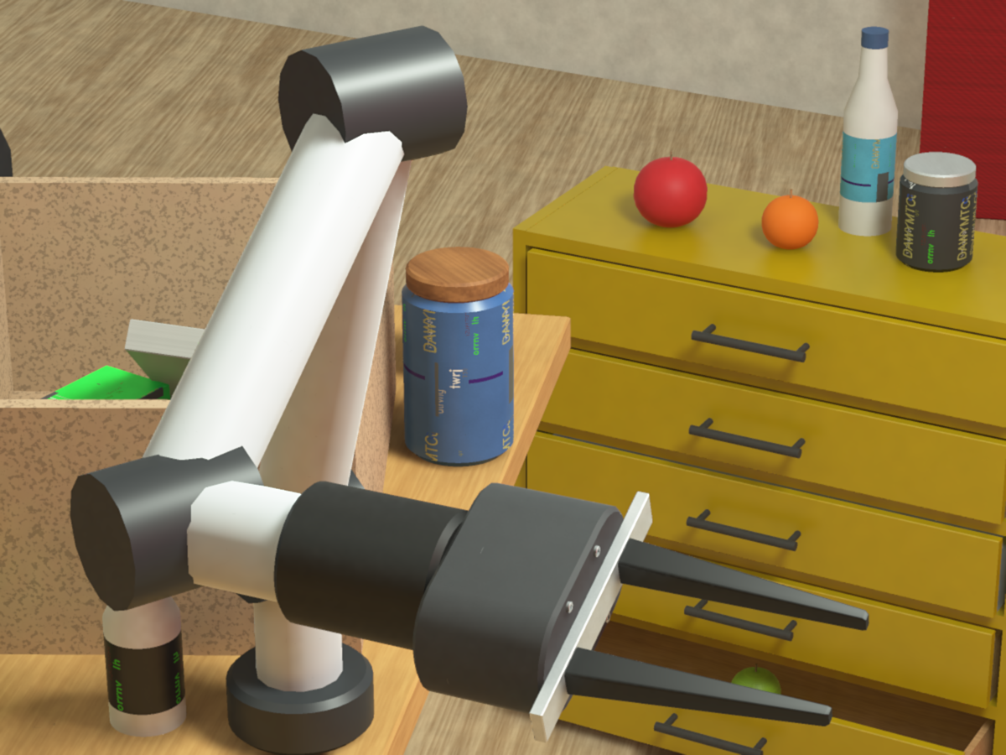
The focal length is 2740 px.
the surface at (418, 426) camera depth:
194 centimeters
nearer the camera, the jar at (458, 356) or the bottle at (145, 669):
The bottle
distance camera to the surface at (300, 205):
134 centimeters
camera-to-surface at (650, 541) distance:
318 centimeters
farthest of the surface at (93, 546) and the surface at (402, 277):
The surface at (402, 277)
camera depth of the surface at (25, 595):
169 centimeters
